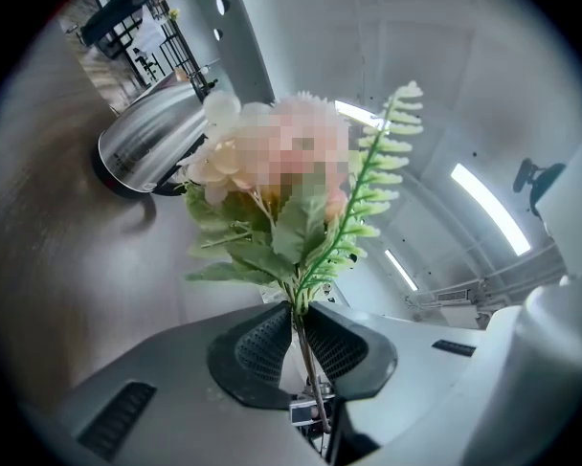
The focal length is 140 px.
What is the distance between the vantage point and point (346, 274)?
13.730ft

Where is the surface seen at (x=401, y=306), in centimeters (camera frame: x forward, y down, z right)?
(338.2, 221.3, 327.4)

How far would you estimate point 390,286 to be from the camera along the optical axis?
12.162 feet

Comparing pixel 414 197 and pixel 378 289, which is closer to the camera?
pixel 414 197

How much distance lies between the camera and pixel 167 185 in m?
0.227

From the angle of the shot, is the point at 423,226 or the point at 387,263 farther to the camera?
the point at 387,263

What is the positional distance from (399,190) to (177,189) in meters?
3.366

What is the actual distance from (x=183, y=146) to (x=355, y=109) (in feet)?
7.916

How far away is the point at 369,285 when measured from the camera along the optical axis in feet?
12.716

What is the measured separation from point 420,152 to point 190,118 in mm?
2939

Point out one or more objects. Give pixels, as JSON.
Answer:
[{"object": "flowers", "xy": [294, 228]}]

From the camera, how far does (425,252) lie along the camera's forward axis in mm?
2426

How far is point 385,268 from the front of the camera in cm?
392.6

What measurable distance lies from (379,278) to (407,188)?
284.4cm

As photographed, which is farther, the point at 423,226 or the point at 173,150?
the point at 423,226

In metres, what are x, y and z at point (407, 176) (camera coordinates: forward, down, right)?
(2.129, -1.052, 2.140)

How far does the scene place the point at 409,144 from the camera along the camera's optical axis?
1.779 meters

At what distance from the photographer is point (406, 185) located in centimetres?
224.2
